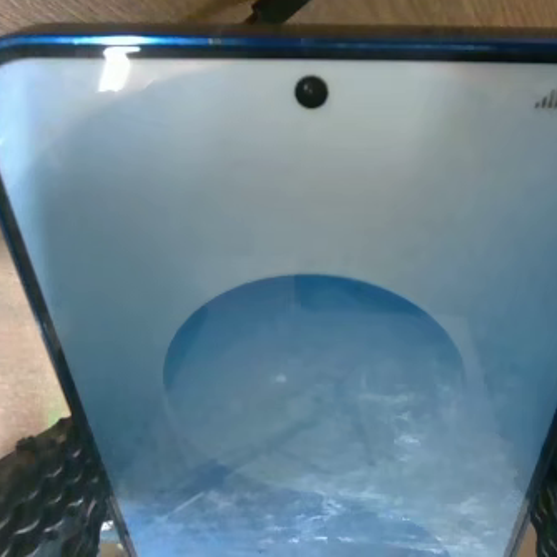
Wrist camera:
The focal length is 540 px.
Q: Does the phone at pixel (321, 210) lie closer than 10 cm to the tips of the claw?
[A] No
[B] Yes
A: B
